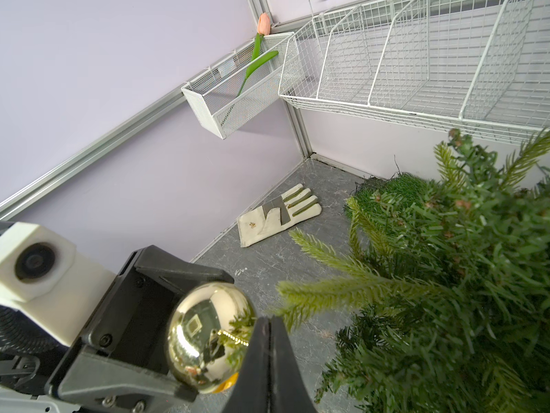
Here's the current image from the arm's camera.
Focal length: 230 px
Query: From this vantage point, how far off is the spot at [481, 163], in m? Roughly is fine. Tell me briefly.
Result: The spot at [481, 163] is at a depth of 0.12 m.
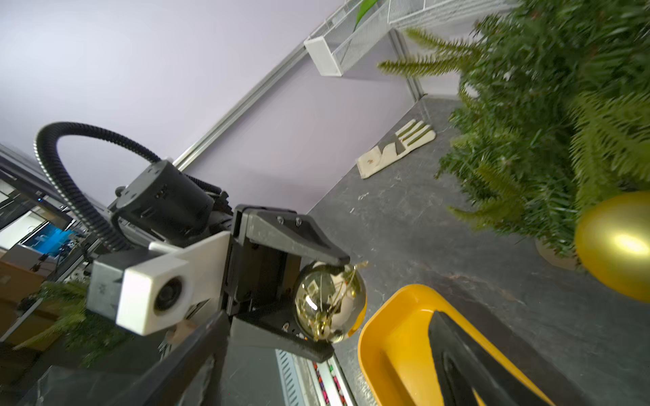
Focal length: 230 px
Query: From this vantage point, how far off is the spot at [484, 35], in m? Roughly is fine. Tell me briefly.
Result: The spot at [484, 35] is at a depth of 0.25 m.
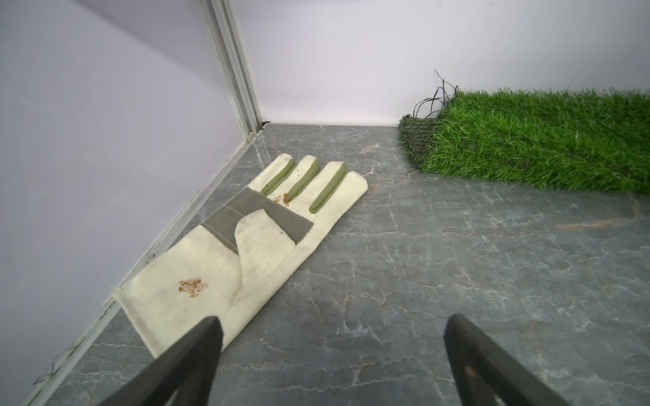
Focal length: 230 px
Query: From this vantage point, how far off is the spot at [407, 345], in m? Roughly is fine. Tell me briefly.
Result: The spot at [407, 345] is at a depth of 0.17 m.
